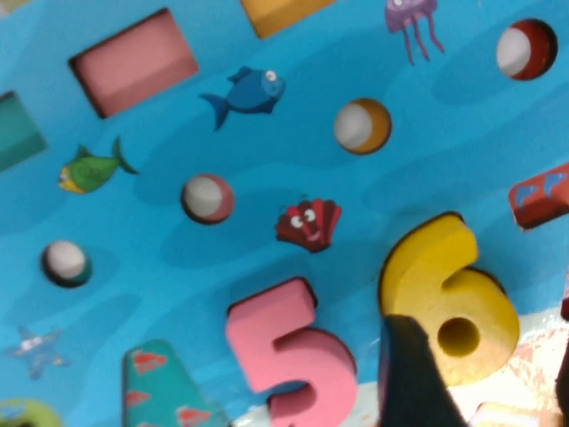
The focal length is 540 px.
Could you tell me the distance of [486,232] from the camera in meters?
0.148

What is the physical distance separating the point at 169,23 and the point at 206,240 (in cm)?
5.7

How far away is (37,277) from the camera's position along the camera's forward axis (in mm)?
153

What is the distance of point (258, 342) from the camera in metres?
0.150

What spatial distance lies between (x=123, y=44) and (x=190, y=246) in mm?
55

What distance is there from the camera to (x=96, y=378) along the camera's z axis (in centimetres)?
16.2

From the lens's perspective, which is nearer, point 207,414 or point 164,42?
point 164,42

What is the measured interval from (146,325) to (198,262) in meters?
0.025

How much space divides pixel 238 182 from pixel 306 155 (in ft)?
0.064

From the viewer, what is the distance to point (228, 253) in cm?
15.0

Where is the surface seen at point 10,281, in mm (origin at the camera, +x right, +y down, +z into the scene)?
(-78, 18, 153)

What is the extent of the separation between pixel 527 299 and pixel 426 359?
2.97 inches

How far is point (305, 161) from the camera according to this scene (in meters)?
0.143

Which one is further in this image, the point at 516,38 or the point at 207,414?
the point at 207,414

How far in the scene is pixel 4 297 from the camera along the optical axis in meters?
0.154

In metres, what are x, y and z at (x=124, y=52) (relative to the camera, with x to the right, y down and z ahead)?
(-0.040, -0.042, 0.136)

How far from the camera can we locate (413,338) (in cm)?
10.0

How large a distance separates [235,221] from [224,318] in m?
0.029

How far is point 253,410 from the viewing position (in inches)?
6.42

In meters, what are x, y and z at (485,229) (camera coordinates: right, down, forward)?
(0.054, 0.003, 0.148)
